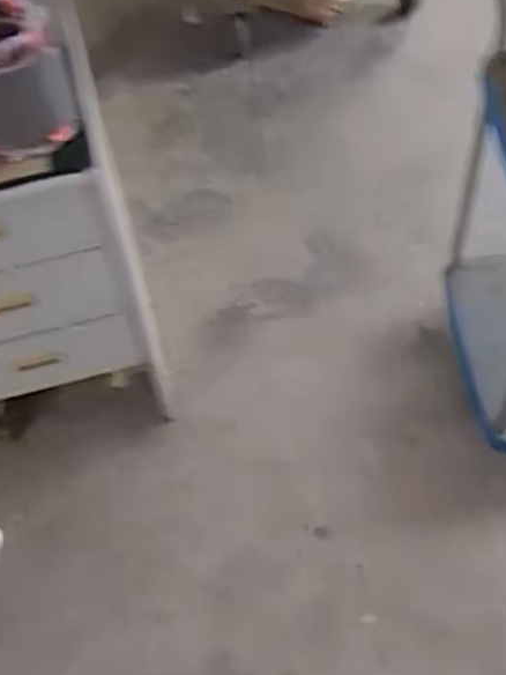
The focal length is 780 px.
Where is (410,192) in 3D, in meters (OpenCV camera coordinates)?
(0.396, -0.361, 1.980)

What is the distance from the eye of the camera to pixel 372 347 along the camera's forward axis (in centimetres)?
183.6

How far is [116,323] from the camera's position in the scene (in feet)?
4.63

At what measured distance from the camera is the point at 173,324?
186.1 cm

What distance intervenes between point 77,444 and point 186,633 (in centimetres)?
46.5

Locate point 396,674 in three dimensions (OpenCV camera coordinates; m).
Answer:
(0.263, 0.616, 1.390)

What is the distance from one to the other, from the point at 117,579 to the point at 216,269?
85.7 centimetres

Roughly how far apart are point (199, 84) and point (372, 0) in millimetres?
579

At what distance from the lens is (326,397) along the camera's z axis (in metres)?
1.75

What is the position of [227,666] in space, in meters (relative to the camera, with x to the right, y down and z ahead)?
(-0.049, 0.613, 1.424)

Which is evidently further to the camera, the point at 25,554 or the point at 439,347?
the point at 439,347

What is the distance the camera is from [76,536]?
1554 mm

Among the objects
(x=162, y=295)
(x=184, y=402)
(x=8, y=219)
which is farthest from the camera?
(x=162, y=295)

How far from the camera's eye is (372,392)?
5.745 feet

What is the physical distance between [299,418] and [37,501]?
578 mm

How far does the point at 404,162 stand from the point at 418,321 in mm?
428

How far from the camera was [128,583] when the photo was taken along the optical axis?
4.953 feet

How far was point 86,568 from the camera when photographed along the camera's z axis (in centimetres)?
152.0

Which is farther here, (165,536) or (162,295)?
(162,295)

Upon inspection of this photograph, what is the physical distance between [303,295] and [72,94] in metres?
0.95

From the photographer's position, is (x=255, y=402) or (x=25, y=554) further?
(x=255, y=402)

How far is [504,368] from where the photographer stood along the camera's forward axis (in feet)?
5.31

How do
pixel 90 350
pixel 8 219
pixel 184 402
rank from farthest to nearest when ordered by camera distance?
pixel 184 402 → pixel 90 350 → pixel 8 219
